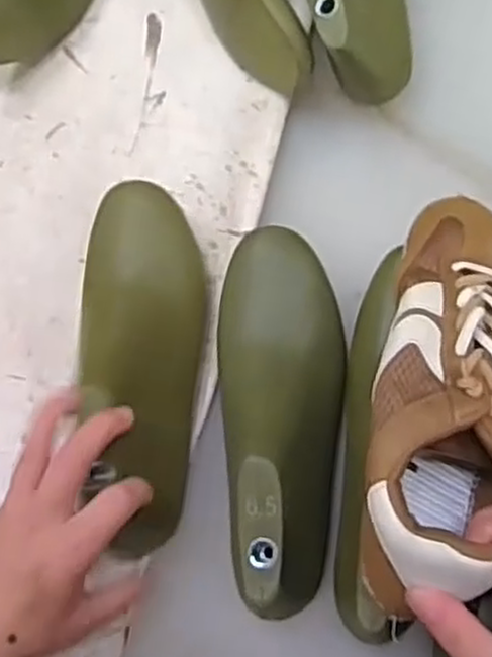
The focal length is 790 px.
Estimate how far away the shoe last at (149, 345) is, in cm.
48.2
